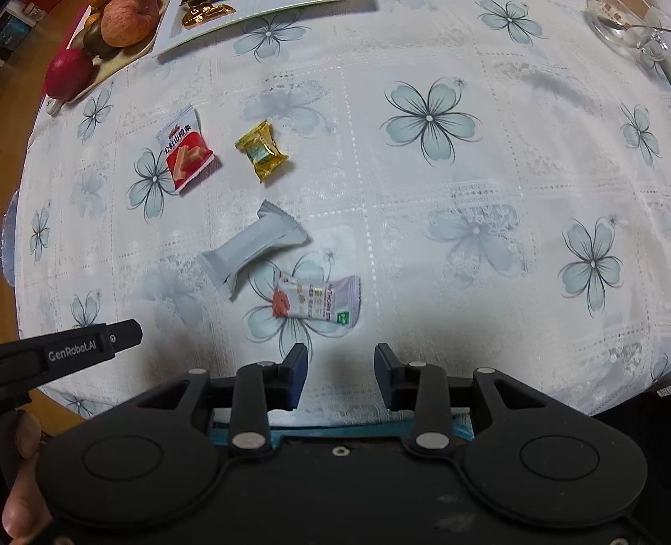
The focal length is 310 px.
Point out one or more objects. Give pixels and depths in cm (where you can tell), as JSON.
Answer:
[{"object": "white tray", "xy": [253, 6]}, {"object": "spoon", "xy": [620, 25]}, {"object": "pale purple packet", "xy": [317, 302], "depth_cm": 21.3}, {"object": "gold candy", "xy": [261, 151], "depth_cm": 21.6}, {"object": "red-and-white packet", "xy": [186, 149], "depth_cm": 23.2}, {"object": "plain grey bar", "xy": [251, 247], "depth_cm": 21.1}]

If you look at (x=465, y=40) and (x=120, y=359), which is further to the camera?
(x=120, y=359)

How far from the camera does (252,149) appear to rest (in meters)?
0.218

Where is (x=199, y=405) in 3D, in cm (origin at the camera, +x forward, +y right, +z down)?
(7.1, -3.8, 3.4)

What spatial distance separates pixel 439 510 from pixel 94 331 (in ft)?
0.522

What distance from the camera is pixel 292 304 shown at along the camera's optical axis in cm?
21.5

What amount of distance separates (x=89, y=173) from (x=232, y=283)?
0.253 meters

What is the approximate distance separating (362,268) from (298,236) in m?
0.051

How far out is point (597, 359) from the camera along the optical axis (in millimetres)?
197

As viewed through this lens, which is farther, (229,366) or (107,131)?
(107,131)

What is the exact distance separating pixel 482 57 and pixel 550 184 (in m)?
0.133

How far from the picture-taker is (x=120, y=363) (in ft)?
0.824

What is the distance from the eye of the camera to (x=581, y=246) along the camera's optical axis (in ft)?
0.657

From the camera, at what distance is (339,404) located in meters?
0.224

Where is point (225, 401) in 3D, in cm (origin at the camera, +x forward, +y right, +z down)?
(8.7, -3.6, 4.0)

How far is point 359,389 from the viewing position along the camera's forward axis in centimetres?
22.2

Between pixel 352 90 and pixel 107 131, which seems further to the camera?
pixel 107 131

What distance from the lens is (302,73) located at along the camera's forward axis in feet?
0.764
